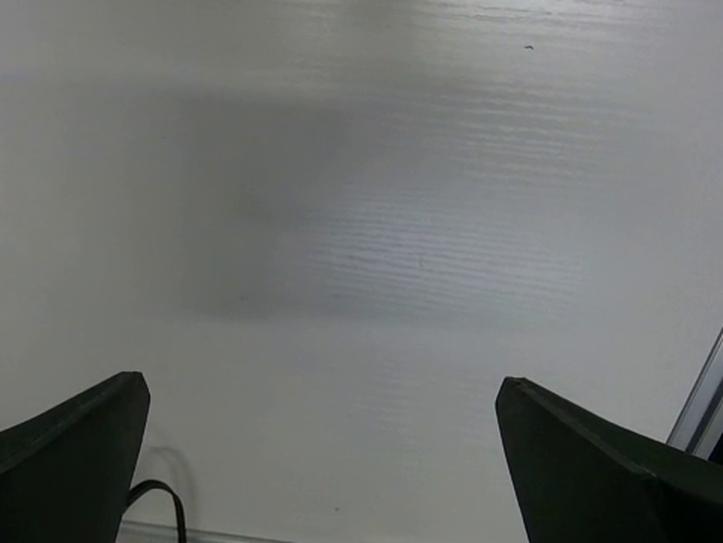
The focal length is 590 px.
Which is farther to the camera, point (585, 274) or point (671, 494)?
point (585, 274)

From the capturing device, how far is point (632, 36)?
0.723 ft

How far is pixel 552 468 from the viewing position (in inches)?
4.54

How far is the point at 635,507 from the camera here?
85mm

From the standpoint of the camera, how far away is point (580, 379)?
0.284 m

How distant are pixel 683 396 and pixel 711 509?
247 millimetres

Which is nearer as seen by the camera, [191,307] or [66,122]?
[66,122]

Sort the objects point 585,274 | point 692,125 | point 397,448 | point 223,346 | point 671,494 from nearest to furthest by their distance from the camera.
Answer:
1. point 671,494
2. point 692,125
3. point 585,274
4. point 223,346
5. point 397,448

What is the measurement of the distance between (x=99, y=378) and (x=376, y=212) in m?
0.166

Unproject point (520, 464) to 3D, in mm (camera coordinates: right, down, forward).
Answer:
(36, 44, 134)

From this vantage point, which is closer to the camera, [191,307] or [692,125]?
[692,125]

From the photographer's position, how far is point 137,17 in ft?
0.723

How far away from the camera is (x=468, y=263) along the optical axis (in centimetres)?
26.0

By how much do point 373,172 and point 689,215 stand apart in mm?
130

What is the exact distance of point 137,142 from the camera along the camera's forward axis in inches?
9.46

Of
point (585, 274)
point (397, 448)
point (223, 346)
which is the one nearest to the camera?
point (585, 274)

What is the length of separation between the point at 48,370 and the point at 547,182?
0.255m

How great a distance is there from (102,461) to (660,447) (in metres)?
0.105

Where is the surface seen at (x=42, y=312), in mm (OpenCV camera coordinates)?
(-155, 20, 277)

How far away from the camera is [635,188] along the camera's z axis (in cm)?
24.4

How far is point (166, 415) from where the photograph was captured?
302 millimetres

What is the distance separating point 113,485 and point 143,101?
162 millimetres

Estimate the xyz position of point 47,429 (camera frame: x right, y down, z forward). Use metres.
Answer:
(-0.056, 0.028, 0.100)
